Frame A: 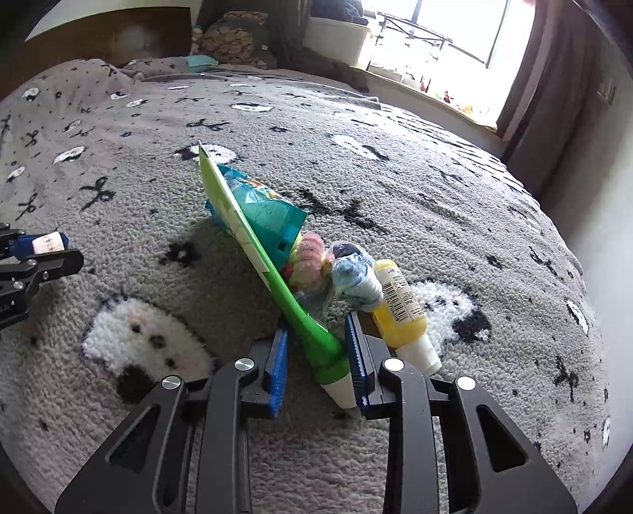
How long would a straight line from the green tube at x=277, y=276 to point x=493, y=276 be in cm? 23.7 cm.
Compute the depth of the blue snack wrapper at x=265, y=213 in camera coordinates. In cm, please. 14.1 cm.
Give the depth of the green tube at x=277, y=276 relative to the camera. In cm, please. 11.5 cm.
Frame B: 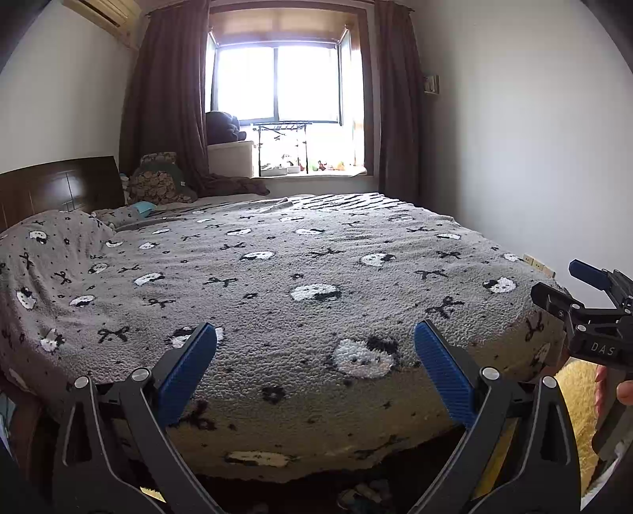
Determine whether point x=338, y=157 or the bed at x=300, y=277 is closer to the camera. The bed at x=300, y=277.
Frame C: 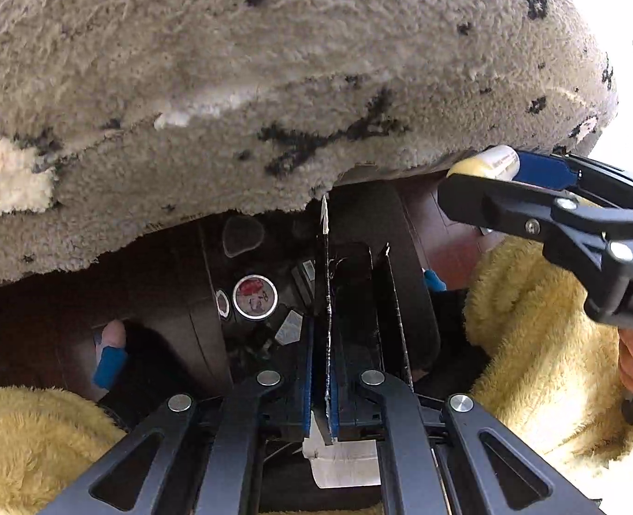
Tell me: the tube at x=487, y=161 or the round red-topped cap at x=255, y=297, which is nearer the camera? The tube.
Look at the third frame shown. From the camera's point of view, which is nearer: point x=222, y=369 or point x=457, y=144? Point x=457, y=144.
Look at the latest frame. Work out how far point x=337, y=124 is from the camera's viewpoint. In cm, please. 13.8 cm.
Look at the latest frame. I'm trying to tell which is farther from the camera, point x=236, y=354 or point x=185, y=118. Point x=236, y=354.
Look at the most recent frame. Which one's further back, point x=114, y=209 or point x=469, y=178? Point x=114, y=209.
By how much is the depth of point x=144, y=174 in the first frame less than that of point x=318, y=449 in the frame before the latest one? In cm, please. 3.8 cm.
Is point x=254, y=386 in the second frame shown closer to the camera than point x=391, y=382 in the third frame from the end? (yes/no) No.
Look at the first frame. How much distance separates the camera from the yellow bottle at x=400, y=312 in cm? 13.6 cm.
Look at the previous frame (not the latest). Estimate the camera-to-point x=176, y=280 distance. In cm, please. 52.3 cm.
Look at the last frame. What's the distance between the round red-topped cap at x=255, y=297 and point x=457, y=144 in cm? 32.6 cm.
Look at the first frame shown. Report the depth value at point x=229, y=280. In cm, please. 15.6 cm.
